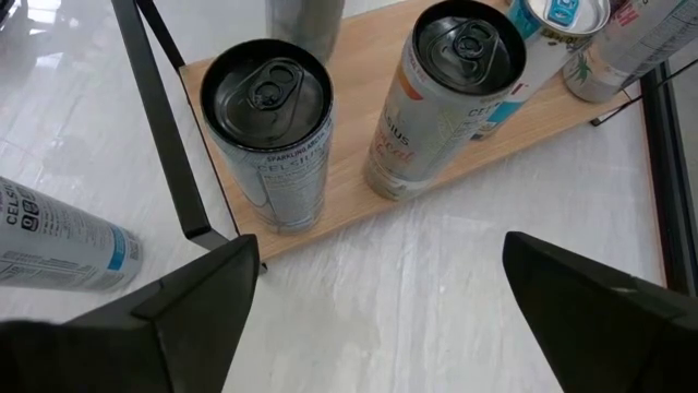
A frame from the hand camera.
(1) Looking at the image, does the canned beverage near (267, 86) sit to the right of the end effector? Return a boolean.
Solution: False
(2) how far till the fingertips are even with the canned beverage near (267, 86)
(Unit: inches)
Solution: 2.3 in.
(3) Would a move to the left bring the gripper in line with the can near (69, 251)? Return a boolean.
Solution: True
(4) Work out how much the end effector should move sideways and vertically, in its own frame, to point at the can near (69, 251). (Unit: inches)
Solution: Left by 7.2 in and down by 2.0 in.
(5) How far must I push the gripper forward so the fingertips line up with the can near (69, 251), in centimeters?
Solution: 9.4 cm.
